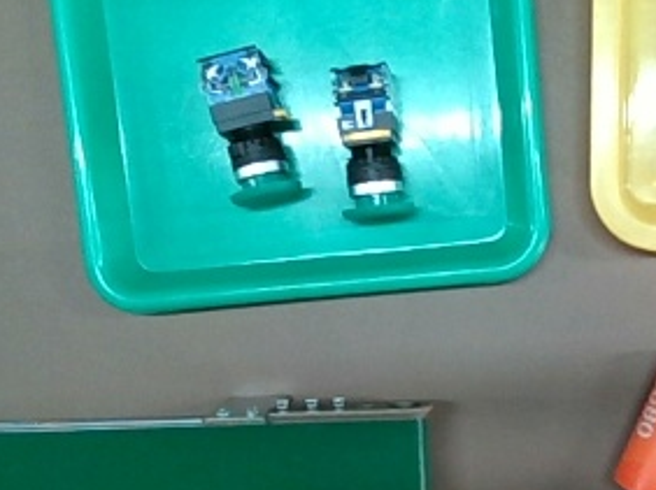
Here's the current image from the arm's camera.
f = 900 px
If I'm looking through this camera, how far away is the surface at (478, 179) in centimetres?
About 49.9 centimeters
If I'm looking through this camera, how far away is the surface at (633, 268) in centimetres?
About 48.7 centimeters
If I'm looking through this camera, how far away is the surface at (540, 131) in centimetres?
About 47.6 centimeters
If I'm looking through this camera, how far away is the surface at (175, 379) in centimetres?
About 53.0 centimeters
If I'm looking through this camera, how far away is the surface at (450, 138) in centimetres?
About 50.2 centimeters
